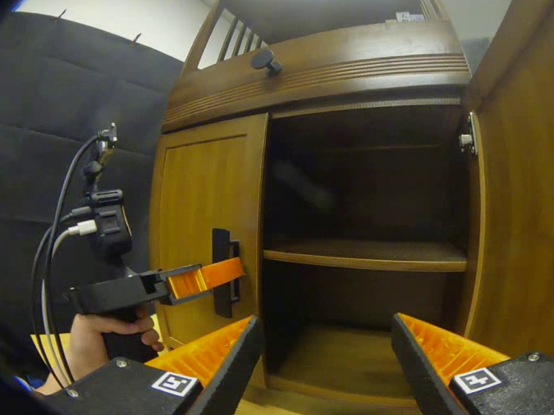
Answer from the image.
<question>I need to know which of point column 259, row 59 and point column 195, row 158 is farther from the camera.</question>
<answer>point column 195, row 158</answer>
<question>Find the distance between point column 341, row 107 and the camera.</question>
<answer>31.3 centimetres</answer>
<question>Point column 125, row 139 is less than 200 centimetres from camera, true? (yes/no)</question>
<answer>yes</answer>
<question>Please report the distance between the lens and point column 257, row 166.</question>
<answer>37.2 centimetres</answer>
